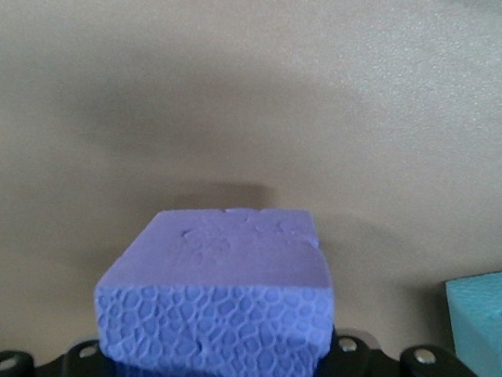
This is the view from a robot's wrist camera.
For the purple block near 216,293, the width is 5.9cm.
